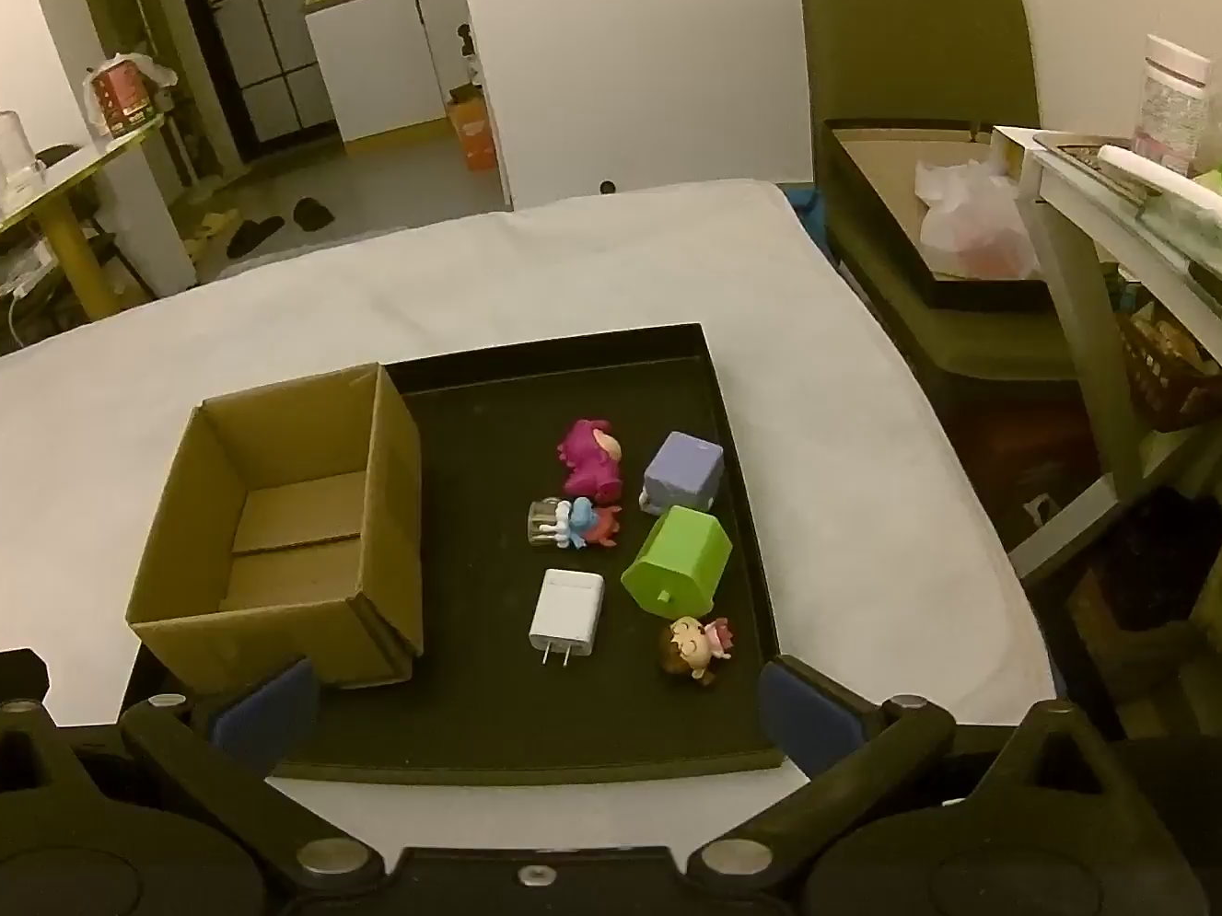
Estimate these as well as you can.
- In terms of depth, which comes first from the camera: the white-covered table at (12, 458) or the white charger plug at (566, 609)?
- The white charger plug is the nearer one.
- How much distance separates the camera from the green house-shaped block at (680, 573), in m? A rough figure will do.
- Maybe 0.35 meters.
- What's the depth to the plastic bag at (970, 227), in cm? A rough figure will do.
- Estimated at 52 centimeters.
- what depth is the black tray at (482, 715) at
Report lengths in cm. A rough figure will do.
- Its depth is about 36 centimeters.
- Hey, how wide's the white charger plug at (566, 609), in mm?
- Looks like 35 millimeters.
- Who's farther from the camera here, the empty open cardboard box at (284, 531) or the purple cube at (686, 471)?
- Farther: the empty open cardboard box
